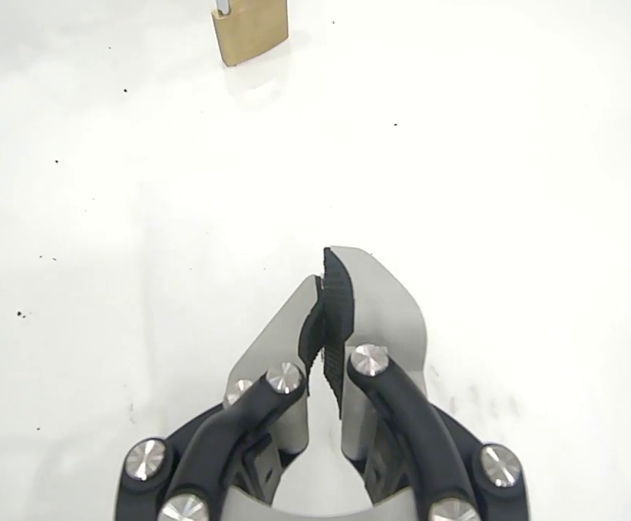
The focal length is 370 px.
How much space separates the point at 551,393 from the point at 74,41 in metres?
0.34

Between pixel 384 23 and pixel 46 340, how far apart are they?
27.2cm

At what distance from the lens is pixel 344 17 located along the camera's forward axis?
0.795ft

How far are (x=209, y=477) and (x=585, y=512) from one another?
0.589 feet

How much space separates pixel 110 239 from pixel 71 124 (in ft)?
0.27

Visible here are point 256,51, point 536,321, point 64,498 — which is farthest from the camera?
point 256,51

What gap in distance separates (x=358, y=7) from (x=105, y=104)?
6.87 inches

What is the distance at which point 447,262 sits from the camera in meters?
0.19

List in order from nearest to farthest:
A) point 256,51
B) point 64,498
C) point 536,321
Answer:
point 64,498 → point 536,321 → point 256,51

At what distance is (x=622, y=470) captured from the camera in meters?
0.16

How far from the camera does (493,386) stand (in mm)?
167

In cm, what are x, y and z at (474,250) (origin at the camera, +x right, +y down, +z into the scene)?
(8.2, -0.5, 19.0)

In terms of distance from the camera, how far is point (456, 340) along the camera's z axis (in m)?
0.17

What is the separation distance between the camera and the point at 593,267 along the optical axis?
19.0 cm

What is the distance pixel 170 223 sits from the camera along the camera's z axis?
0.19 m

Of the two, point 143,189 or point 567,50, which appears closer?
point 143,189

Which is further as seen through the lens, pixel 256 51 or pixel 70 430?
pixel 256 51

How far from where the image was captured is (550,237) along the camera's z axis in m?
0.20

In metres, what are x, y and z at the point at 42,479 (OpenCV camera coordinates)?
(-0.120, 0.097, 0.146)

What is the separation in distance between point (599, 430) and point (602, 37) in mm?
257

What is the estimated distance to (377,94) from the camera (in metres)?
0.22

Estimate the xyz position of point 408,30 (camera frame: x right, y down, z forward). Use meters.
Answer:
(0.061, -0.150, 0.241)

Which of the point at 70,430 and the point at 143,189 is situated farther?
the point at 143,189
